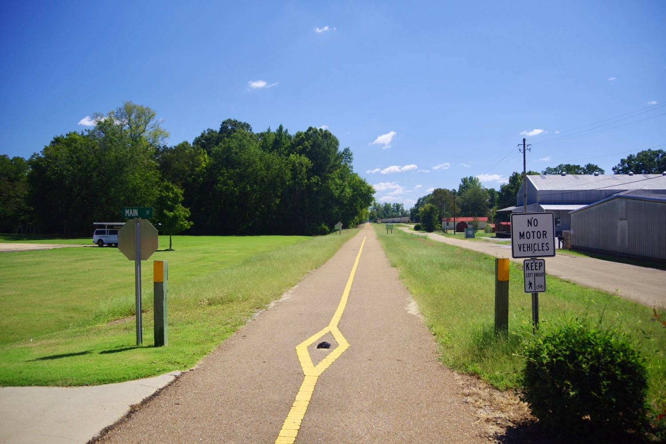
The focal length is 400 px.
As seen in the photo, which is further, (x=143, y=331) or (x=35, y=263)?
(x=35, y=263)

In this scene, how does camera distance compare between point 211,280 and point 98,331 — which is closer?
point 98,331

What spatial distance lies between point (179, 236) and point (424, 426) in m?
75.1

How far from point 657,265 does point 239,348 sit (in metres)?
24.9

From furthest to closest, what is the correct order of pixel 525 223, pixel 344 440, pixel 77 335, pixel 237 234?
pixel 237 234, pixel 77 335, pixel 525 223, pixel 344 440

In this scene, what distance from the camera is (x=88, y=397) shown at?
14.7 ft

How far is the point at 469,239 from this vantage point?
56.1m

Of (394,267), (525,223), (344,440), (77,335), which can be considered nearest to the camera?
(344,440)

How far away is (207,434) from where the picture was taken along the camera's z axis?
145 inches

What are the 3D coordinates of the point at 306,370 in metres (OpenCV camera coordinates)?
(-0.36, 2.01, 5.38)

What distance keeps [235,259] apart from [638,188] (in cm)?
6317

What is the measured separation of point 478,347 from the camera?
5816 mm

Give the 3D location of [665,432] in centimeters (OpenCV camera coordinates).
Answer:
(269, 170, 321)

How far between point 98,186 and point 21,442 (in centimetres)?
7206

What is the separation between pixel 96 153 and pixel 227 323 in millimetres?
70109

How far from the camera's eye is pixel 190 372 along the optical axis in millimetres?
5309

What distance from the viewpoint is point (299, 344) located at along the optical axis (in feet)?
22.0

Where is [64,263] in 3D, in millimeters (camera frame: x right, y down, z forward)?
(-16779, 2623, 24812)

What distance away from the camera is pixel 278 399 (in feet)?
14.5

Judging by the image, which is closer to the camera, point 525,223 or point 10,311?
point 525,223

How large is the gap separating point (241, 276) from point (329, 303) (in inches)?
203

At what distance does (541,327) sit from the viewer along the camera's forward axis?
5.95 meters

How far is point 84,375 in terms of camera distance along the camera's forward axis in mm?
5047
